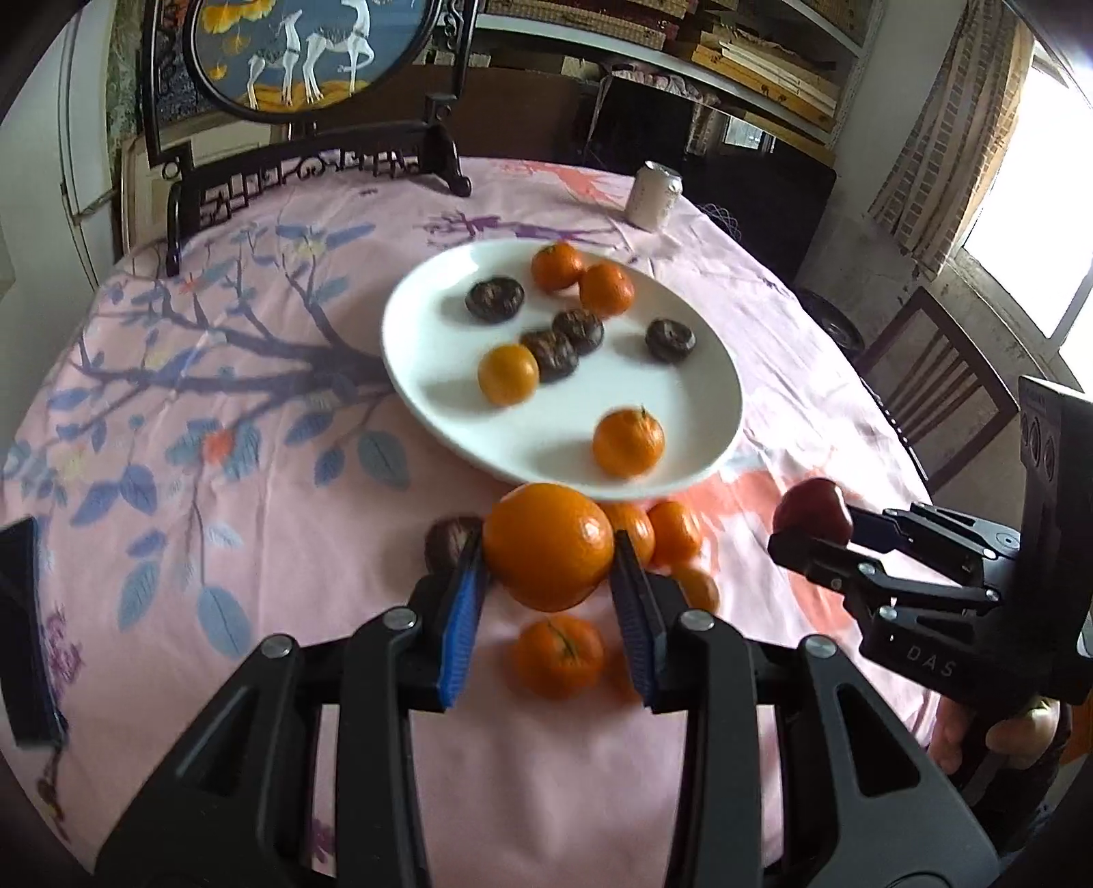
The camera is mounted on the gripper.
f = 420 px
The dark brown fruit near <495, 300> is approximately 4.3 centimeters in width.
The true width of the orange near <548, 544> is 3.4 centimeters.
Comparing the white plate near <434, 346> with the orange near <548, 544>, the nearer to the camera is the orange.
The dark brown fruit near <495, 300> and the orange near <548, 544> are 23.2 centimeters apart.
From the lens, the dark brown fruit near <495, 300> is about 29.4 centimeters away.
